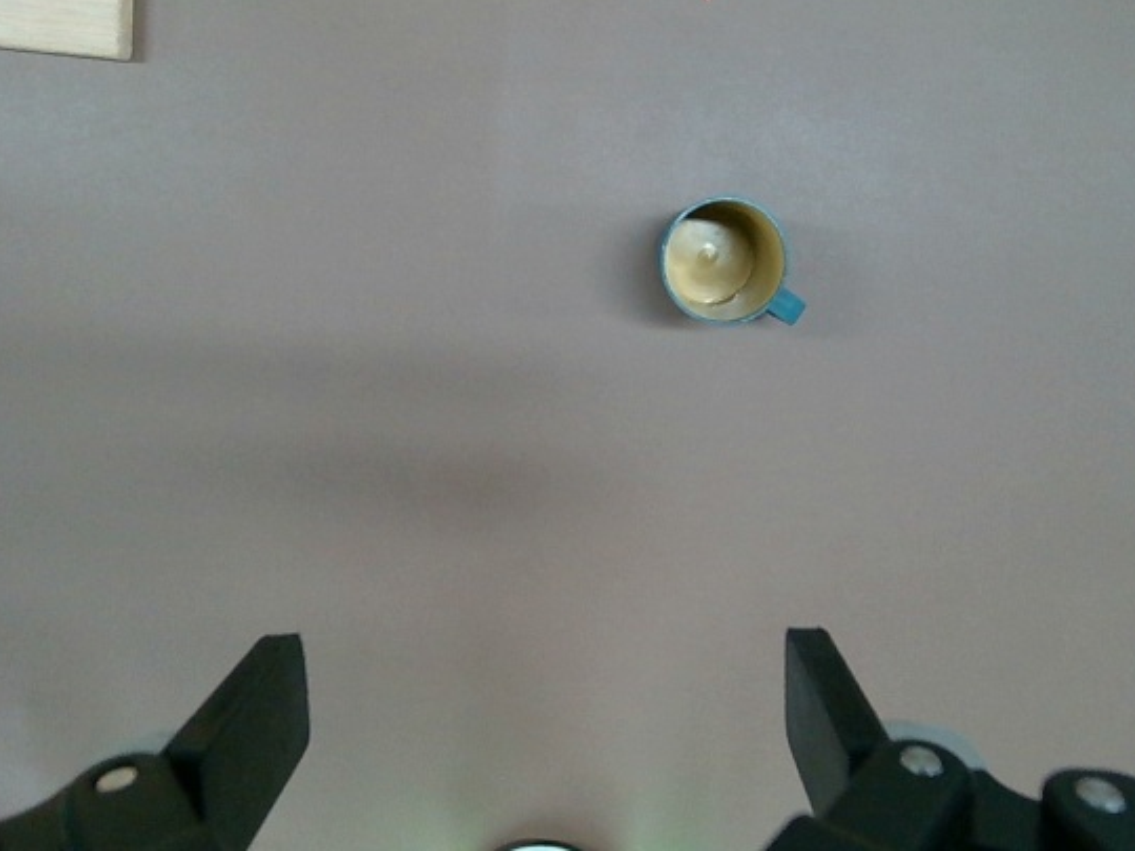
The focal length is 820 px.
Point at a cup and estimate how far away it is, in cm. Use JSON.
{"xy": [724, 251], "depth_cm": 61.1}
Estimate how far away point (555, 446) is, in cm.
63.6
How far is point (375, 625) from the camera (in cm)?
65.9
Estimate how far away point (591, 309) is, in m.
0.62
